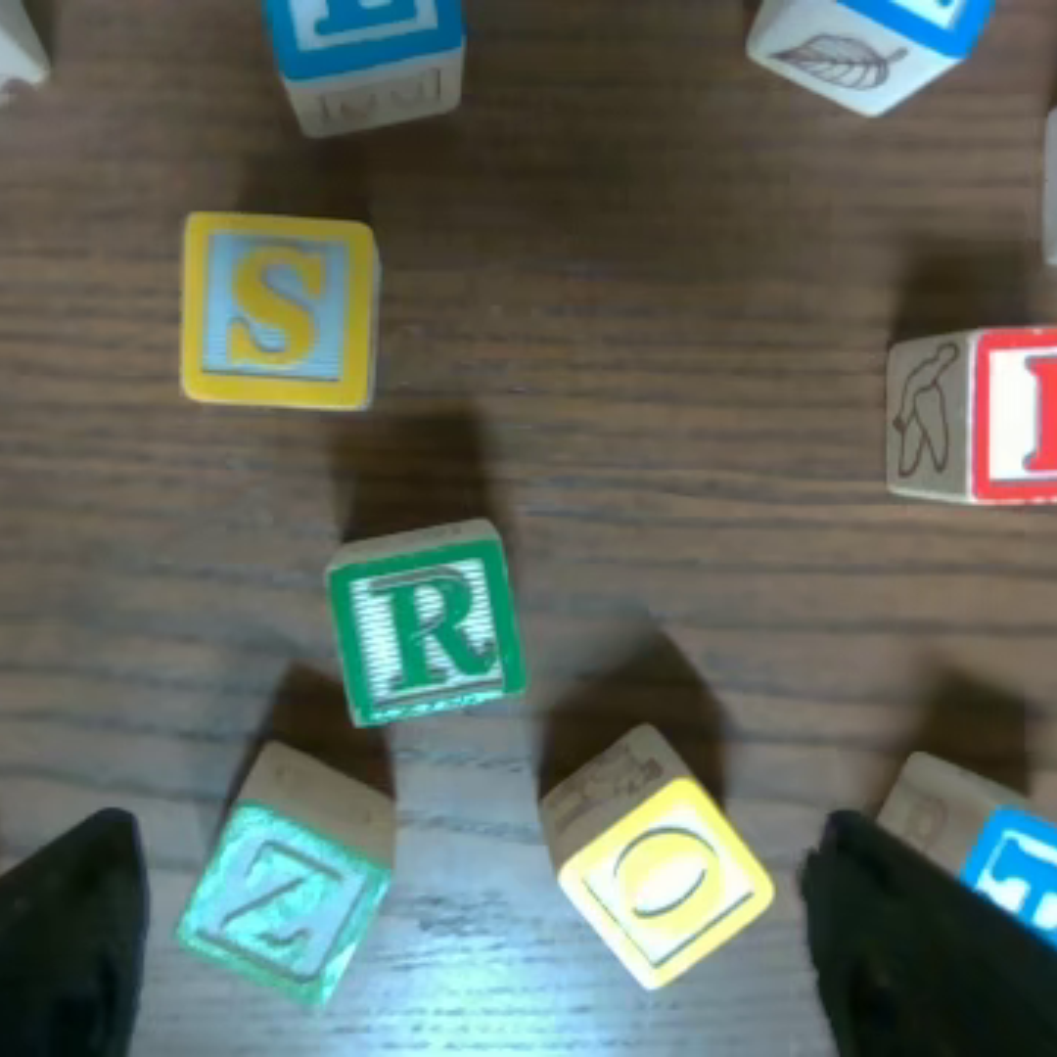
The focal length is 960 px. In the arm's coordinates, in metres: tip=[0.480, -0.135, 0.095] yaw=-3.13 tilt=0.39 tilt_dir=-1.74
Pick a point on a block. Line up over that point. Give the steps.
Block: at (667, 882)
Spot straight below the gripper: (433, 700)
Gap right in the picture ≈ 0.042 m
Gap up in the picture ≈ -0.033 m
Picture right, in the arm's axes = (cos(yaw), sin(yaw)) = (cos(-3.13), sin(-3.13)) = (-1.000, -0.012)
Picture up, in the arm's axes = (-sin(yaw), cos(yaw)) = (0.012, -1.000)
Move = gap right × picture right + gap up × picture up = 0.042 × (-1.000, -0.012) + (-0.033) × (0.012, -1.000) = (-0.042, 0.032) m
New position = tip + move = (0.480, -0.135) + (-0.042, 0.032) = (0.438, -0.103) m
Length of the move = √((-0.042)² + 0.032²) = 0.053 m
Already lined up (within 0.02 m)? 0.053 ≥ 0.02, so no
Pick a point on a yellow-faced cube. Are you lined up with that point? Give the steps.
Yellow-faced cube: at (280, 280)
Spot straight below the gripper: (433, 700)
Gap right in the picture ≈ -0.025 m
Gap up in the picture ≈ 0.069 m
Picture right, in the arm's axes = (cos(yaw), sin(yaw)) = (cos(-3.13), sin(-3.13)) = (-1.000, -0.012)
Picture up, in the arm's axes = (-sin(yaw), cos(yaw)) = (0.012, -1.000)
Move = gap right × picture right + gap up × picture up = -0.025 × (-1.000, -0.012) + 0.069 × (0.012, -1.000) = (0.026, -0.069) m
New position = tip + move = (0.480, -0.135) + (0.026, -0.069) = (0.506, -0.204) m
Length of the move = √(0.026² + (-0.069)²) = 0.074 m
Lined up (within 0.02 m)? 0.074 ≥ 0.02, so no
